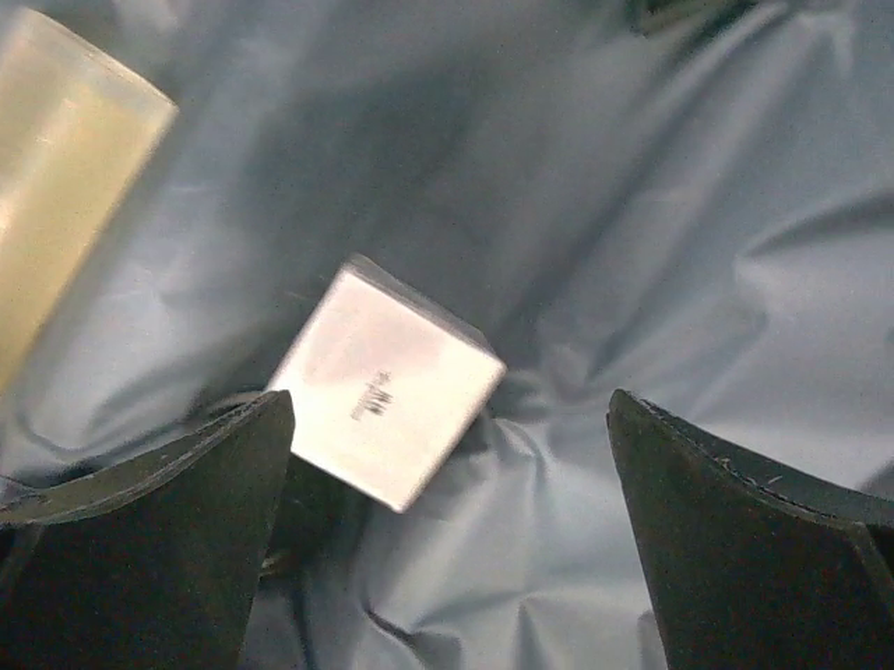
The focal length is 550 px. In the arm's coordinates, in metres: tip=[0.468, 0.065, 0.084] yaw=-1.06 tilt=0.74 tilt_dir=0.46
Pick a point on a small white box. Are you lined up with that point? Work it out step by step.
Small white box: at (384, 384)
Where the gripper would land if lowered straight down: (447, 388)
Error right in the picture ≈ -0.019 m
Error up in the picture ≈ 0.001 m
Picture right, in the arm's axes = (cos(yaw), sin(yaw)) = (cos(-1.06), sin(-1.06)) = (0.489, -0.872)
Picture up, in the arm's axes = (-sin(yaw), cos(yaw)) = (0.872, 0.489)
Move = error right × picture right + error up × picture up = -0.019 × (0.489, -0.872) + 0.001 × (0.872, 0.489) = (-0.008, 0.017) m
New position = tip + move = (0.468, 0.065) + (-0.008, 0.017) = (0.460, 0.082) m
Length of the move = √((-0.008)² + 0.017²) = 0.019 m
Lined up (within 0.02 m)? 0.019 < 0.02, so yes
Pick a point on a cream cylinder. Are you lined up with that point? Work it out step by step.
Cream cylinder: at (63, 182)
Where the gripper would land if lowered straight down: (447, 388)
Error right in the picture ≈ -0.116 m
Error up in the picture ≈ 0.061 m
Picture right, in the arm's axes = (cos(yaw), sin(yaw)) = (cos(-1.06), sin(-1.06)) = (0.489, -0.872)
Picture up, in the arm's axes = (-sin(yaw), cos(yaw)) = (0.872, 0.489)
Move = error right × picture right + error up × picture up = -0.116 × (0.489, -0.872) + 0.061 × (0.872, 0.489) = (-0.004, 0.131) m
New position = tip + move = (0.468, 0.065) + (-0.004, 0.131) = (0.464, 0.196) m
Length of the move = √((-0.004)² + 0.131²) = 0.131 m
Lined up (within 0.02 m)? 0.131 ≥ 0.02, so no
